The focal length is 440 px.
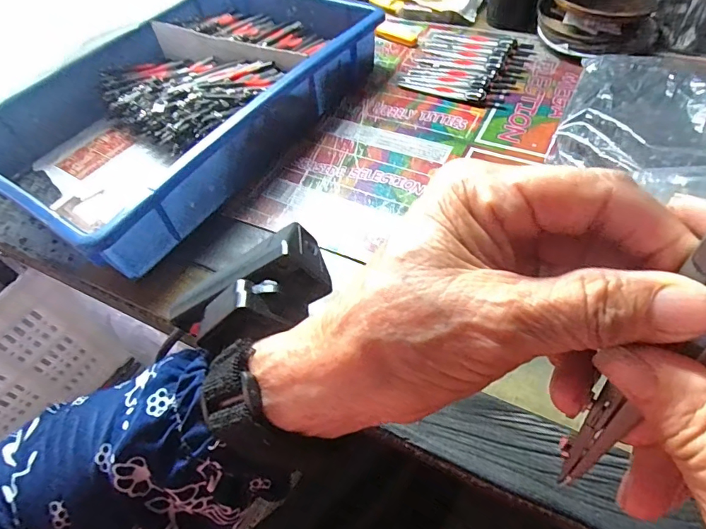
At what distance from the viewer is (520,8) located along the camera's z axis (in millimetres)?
569

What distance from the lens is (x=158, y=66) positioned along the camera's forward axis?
558 mm

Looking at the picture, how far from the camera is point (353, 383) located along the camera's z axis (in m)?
0.130

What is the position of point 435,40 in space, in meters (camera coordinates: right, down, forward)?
(0.112, -0.304, 0.586)

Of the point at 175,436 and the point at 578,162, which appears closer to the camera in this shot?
the point at 175,436

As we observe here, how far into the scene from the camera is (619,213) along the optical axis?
0.123 m

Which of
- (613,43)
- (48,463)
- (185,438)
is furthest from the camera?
(613,43)

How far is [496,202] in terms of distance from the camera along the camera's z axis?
127 millimetres

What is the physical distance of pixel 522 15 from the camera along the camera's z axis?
57.6 cm

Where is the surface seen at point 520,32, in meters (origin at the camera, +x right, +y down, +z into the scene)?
(0.230, -0.319, 0.594)

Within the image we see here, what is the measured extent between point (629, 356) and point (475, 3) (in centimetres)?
63.6

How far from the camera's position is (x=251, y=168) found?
44.8 cm

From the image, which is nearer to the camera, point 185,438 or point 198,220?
point 185,438

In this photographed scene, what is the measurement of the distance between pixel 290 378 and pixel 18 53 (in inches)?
26.01

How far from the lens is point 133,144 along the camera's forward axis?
1.663 ft

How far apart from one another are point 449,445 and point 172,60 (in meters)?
0.555

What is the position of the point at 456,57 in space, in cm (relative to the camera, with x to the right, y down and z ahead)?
(13.1, -26.3, 55.0)

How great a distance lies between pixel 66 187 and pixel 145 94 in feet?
0.446

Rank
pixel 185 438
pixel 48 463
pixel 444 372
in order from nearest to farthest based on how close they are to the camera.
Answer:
pixel 444 372
pixel 185 438
pixel 48 463

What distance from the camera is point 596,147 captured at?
398mm

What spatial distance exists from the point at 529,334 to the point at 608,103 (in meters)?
0.389

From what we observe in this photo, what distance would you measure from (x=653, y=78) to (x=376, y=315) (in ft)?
1.440

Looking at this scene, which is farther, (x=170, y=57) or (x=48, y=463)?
(x=170, y=57)
